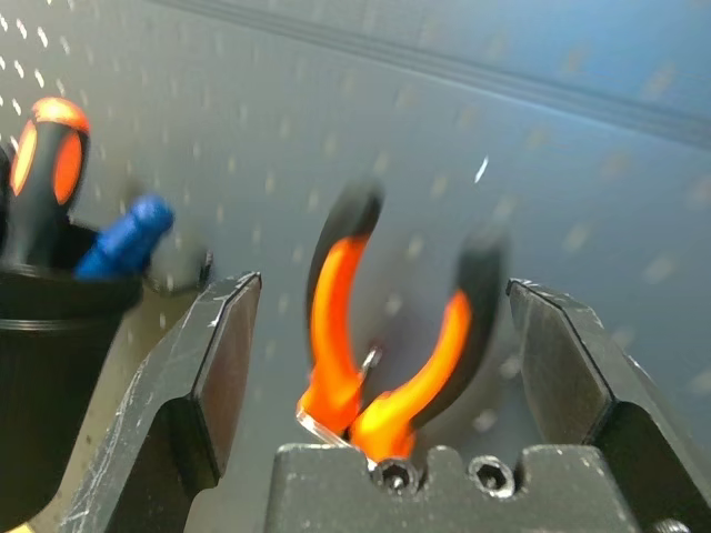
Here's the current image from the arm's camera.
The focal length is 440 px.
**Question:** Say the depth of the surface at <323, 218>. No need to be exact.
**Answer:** 0.19 m

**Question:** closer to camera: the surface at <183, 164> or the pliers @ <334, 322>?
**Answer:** The pliers @ <334, 322>

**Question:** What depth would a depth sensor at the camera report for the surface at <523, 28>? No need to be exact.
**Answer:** 0.14 m

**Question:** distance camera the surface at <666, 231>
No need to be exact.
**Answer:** 0.13 m

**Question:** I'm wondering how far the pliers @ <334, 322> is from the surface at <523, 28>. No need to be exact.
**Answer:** 0.11 m

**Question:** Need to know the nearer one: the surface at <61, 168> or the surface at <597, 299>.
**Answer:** The surface at <597, 299>

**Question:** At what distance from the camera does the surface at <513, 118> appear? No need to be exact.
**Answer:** 0.14 m

